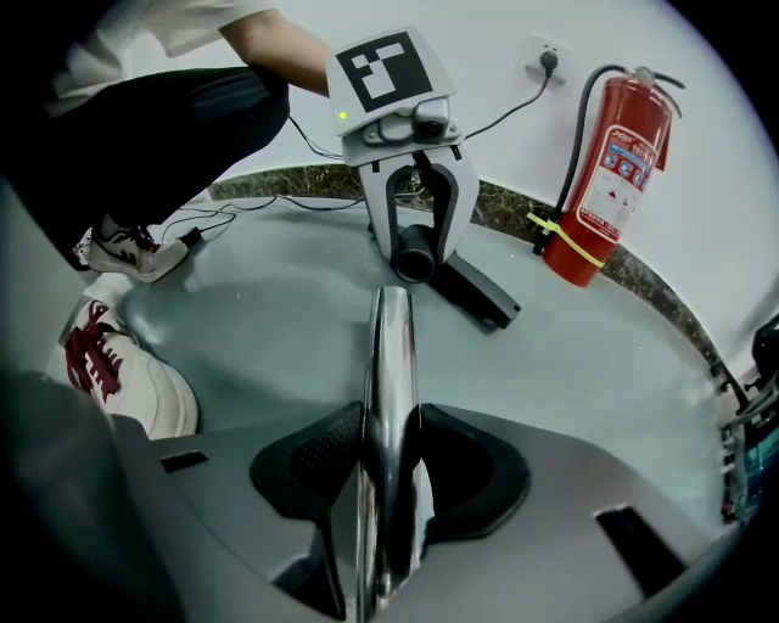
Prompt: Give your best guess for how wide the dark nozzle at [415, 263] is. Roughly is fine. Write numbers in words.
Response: Three centimetres

